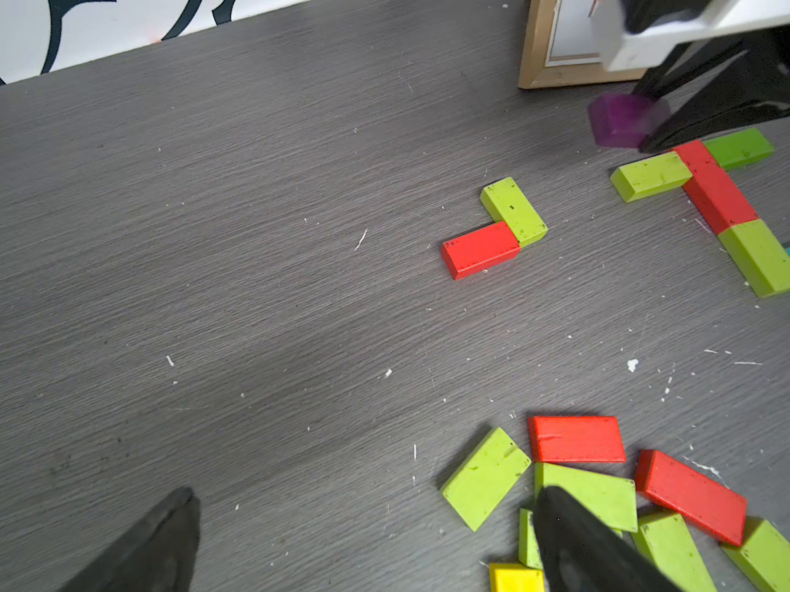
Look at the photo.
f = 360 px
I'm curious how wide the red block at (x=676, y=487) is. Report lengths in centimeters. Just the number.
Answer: 2.9
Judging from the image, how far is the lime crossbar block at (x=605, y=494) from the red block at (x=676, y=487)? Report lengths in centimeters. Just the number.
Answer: 4.8
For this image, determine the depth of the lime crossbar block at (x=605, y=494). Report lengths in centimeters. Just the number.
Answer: 23.4
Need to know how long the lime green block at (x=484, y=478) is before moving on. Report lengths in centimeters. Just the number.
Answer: 5.8
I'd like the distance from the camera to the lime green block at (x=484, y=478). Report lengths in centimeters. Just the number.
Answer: 23.9
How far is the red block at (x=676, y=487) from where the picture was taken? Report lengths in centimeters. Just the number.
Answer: 23.5
